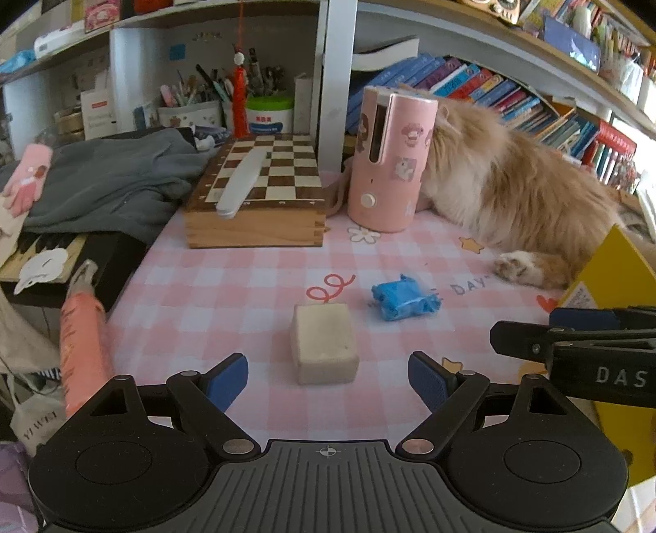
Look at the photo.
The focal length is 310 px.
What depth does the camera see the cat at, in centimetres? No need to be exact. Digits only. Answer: 34
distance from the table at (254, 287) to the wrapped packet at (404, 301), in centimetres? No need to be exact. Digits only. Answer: 13
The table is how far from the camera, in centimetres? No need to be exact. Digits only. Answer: 27
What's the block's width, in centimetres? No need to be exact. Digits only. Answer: 4
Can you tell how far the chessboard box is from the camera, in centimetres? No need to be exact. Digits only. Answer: 30
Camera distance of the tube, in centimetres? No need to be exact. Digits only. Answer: 15
